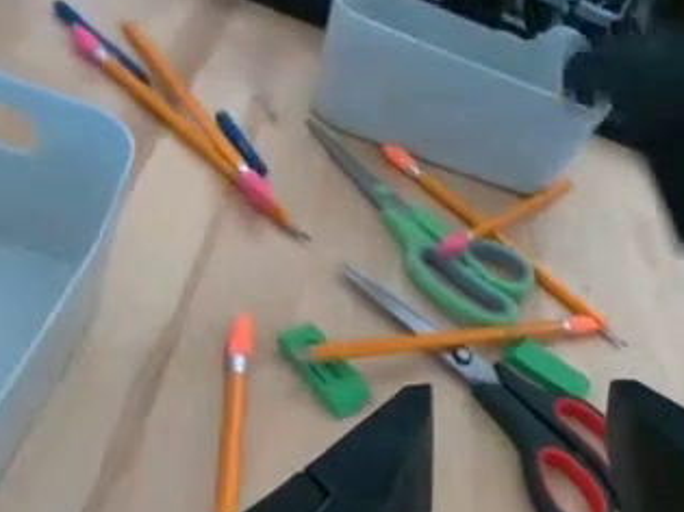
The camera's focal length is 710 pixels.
am i right that the point at (53, 452) is further from camera than the point at (574, 361)
Reply YES or NO.
=> NO
am i right that the point at (461, 103) is further from camera than the point at (676, 120)
Reply YES or NO.
=> YES
am i right that the point at (596, 430) is further from camera than the point at (565, 233)
Reply YES or NO.
=> NO
From where this photo was taken, how far away is the point at (179, 152) (inches)?
=> About 16.1 in from the camera.
how far apart the point at (53, 452) and the point at (461, 103)
Give it in inches.
=> Best guess: 11.9 in.
what's the real distance the point at (565, 233) to the point at (574, 361)
Give it in inches.
=> Roughly 4.8 in.
